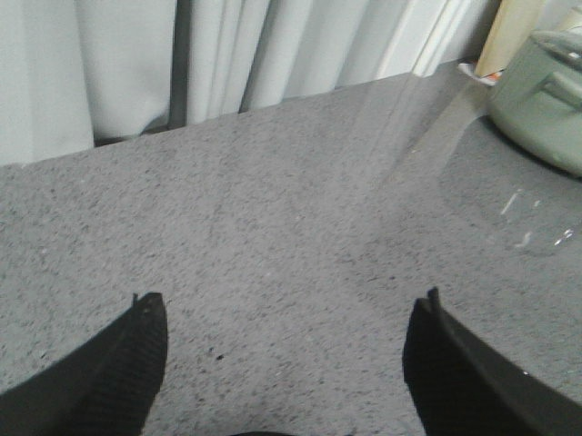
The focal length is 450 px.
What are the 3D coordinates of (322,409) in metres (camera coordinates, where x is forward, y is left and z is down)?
(0.272, -0.019, 0.126)

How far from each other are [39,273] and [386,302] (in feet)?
0.809

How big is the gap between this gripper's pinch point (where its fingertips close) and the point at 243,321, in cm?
19.5

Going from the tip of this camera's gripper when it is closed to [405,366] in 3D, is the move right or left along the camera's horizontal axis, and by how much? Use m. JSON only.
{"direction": "right", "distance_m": 0.030}

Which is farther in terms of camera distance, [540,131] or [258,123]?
[540,131]

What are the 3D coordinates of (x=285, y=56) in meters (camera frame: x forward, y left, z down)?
(0.537, 0.008, -0.171)

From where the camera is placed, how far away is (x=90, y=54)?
1.279 feet

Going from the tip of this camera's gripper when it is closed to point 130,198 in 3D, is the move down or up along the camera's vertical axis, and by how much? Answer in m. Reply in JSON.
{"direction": "up", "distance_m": 0.034}

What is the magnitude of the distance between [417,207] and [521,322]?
14.7cm

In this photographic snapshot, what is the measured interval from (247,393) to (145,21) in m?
0.322

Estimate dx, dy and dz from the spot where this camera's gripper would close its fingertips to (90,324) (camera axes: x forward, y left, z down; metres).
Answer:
(0.152, 0.119, 0.041)

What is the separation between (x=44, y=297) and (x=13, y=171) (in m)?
0.123

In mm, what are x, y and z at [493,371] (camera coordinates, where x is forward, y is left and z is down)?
(80, -36, 31)

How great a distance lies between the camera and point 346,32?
0.600 m

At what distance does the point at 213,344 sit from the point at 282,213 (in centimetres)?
15.0

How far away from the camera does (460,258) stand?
17.02 inches

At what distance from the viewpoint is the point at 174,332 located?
281 millimetres

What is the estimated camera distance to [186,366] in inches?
10.51

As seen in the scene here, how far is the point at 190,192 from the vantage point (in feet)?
1.269

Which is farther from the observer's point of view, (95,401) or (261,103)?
(261,103)

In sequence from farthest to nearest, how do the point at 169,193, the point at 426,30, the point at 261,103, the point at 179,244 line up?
the point at 426,30 → the point at 261,103 → the point at 169,193 → the point at 179,244

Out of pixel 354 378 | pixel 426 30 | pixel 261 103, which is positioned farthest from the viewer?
pixel 426 30

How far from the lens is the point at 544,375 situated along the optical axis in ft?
1.142

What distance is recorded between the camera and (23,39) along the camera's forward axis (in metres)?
0.290

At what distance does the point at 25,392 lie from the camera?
69 millimetres

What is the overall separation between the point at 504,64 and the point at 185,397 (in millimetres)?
980

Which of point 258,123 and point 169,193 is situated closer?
point 169,193
